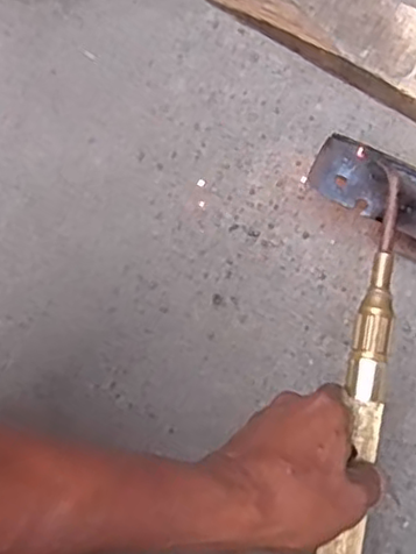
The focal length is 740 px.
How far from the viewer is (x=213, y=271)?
590 mm

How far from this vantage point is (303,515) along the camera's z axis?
371mm

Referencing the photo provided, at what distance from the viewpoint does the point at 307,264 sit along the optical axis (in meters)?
0.58

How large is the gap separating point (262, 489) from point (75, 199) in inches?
12.90

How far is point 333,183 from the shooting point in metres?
0.54

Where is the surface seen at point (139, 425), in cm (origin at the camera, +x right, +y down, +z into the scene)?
(-4.9, 11.0, 57.5)

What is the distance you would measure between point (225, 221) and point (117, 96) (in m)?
0.14

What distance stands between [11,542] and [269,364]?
303 millimetres

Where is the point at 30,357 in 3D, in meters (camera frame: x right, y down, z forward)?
(-0.131, 0.060, 0.596)

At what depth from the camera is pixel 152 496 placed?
0.32 metres

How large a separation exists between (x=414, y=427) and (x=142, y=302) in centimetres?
22.9

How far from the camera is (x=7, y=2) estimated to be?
2.146 feet

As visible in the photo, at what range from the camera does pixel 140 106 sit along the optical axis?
2.042 feet

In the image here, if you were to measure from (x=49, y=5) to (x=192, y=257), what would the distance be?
0.837 ft

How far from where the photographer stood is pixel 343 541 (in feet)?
1.50

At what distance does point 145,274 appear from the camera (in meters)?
0.60

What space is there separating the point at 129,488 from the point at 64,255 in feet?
1.04

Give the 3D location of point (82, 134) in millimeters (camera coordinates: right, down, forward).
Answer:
(-100, -117, 624)
